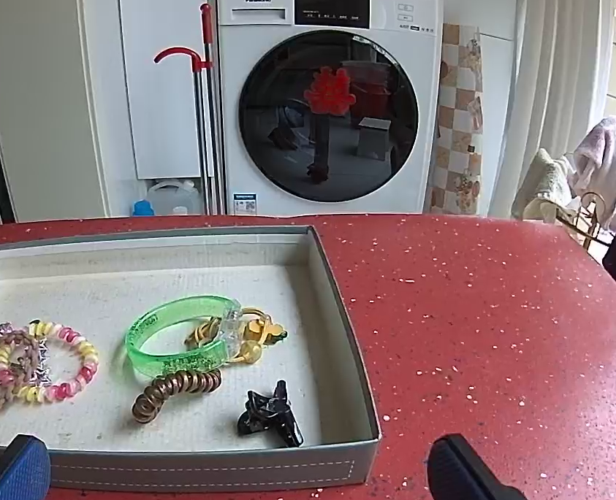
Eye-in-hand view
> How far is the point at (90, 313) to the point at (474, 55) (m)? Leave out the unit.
1.308
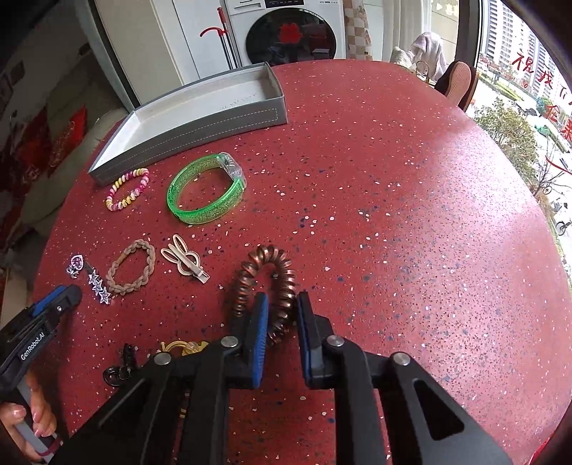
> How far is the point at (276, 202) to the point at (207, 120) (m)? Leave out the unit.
0.135
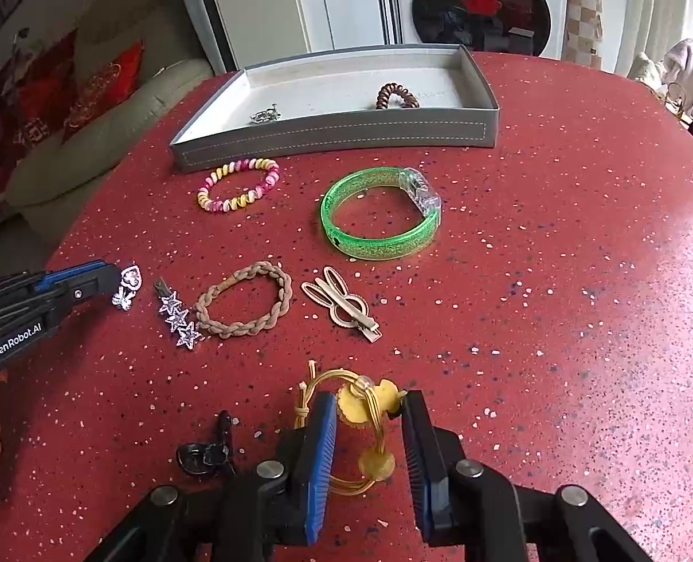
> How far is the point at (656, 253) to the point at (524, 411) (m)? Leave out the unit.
0.160
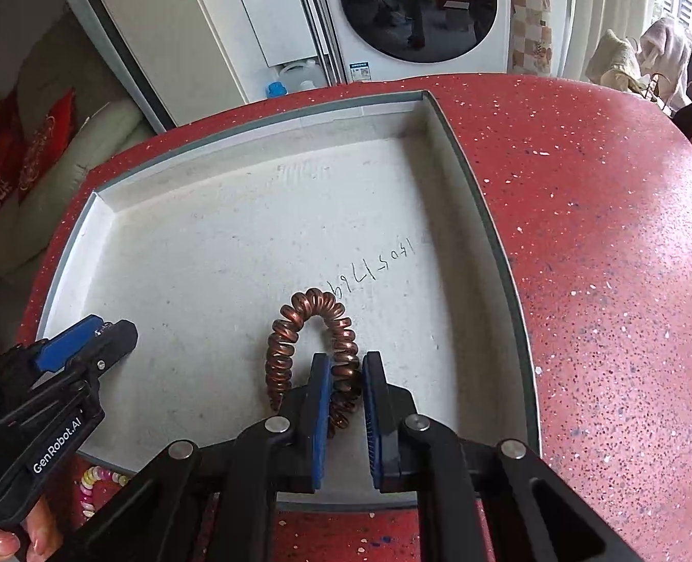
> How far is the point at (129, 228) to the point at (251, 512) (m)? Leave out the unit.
0.259
